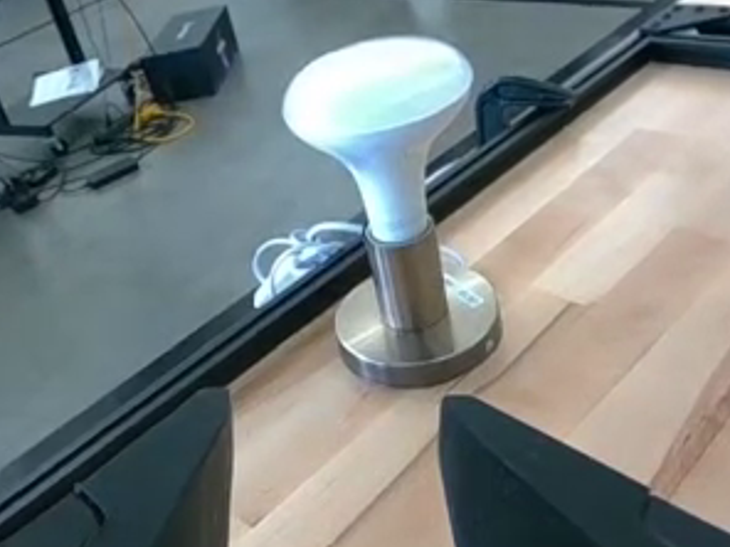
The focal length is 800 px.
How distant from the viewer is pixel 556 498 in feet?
0.25

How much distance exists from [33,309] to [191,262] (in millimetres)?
475

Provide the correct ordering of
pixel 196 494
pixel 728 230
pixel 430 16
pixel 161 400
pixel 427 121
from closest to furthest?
pixel 196 494
pixel 427 121
pixel 161 400
pixel 728 230
pixel 430 16

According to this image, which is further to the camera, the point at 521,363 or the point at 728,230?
the point at 728,230

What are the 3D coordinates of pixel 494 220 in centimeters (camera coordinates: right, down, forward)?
(8.9, -3.7, 58.1)

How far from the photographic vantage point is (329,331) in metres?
0.51

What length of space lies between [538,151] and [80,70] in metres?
3.07

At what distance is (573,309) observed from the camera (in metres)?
0.49

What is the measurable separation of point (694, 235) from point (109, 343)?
5.655 ft

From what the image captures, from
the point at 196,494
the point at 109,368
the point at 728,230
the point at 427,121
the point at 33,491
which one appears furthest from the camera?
the point at 109,368

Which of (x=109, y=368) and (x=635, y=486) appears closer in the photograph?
(x=635, y=486)

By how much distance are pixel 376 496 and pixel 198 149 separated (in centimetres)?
258.8

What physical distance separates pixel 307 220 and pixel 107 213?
747mm

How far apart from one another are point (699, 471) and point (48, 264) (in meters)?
2.31

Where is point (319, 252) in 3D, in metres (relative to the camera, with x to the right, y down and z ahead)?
(-0.034, -0.014, 0.558)

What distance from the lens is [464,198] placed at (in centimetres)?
60.9

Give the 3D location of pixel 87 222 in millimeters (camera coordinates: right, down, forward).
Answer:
(-921, -168, 2555)

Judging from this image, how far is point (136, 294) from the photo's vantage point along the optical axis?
2.18 m

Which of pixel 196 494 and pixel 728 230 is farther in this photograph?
pixel 728 230

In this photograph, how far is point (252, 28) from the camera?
379.7 cm

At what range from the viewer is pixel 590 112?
2.246 ft

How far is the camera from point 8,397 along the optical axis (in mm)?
1892

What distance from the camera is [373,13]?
11.907 ft
